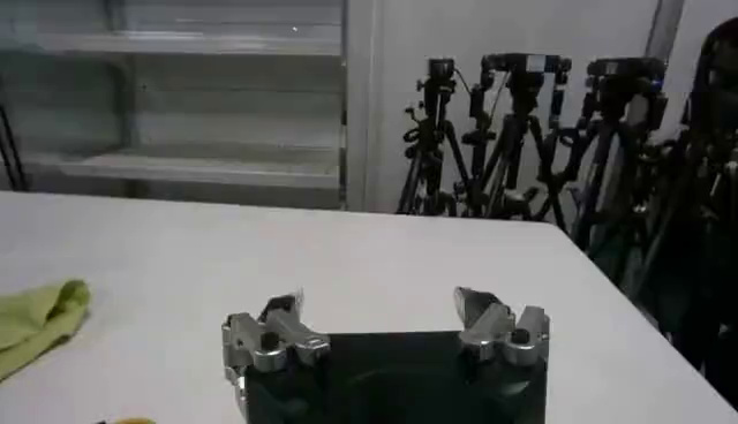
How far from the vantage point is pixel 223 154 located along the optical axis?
133.0 centimetres

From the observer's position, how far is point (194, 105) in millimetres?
1456

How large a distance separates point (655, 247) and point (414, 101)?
97.0 centimetres

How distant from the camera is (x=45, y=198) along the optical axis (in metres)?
0.693

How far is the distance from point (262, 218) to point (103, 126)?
113.6 cm

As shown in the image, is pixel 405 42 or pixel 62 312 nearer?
pixel 62 312

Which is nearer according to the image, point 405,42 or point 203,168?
point 203,168

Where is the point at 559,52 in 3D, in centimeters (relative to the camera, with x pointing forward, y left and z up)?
(146.3, -72.0, 64.5)

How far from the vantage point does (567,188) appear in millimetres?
1338

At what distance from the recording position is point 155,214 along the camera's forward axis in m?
0.630

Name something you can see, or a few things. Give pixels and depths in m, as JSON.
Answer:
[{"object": "shirt", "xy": [40, 315], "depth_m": 0.362}]

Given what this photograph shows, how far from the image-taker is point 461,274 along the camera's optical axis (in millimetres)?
466

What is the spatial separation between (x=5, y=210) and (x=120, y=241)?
28.4 cm

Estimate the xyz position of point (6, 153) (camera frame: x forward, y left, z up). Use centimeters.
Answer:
(107.4, 104.2, 18.6)

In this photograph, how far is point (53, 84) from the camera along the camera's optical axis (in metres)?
1.171

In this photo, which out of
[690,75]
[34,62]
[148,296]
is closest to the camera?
[148,296]

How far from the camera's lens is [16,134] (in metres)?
1.076

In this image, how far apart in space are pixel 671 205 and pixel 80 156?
1.910 metres
